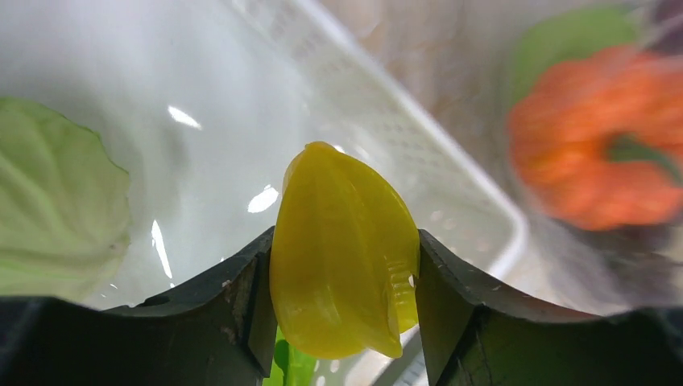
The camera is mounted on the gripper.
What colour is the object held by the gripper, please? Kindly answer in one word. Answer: Yellow
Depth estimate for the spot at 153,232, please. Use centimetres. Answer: 20.5
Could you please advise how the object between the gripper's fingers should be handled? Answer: Hold it gently but securely by its sides, as its smooth, shiny surface could slip.
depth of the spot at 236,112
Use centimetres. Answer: 20.1
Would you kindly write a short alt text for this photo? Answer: A gripper holds a shiny yellow object above a white basket with a pale green, cabbage-like item in it.
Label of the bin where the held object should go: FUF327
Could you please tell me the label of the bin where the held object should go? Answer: Bin FUF327
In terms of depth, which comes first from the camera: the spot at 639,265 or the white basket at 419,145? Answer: white basket at 419,145
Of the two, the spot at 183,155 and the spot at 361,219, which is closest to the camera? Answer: spot at 361,219
